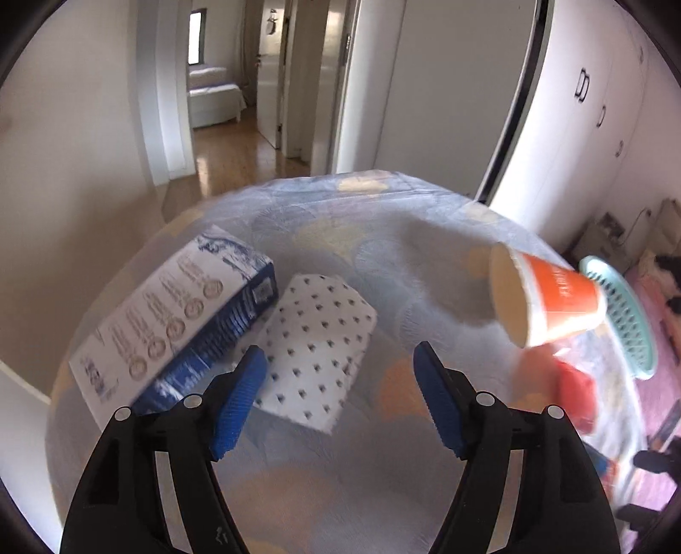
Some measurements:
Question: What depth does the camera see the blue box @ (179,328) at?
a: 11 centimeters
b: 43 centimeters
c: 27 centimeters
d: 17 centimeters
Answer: a

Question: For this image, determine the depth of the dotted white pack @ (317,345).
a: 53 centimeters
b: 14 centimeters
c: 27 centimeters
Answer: b

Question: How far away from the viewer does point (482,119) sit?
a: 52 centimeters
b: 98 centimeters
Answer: a

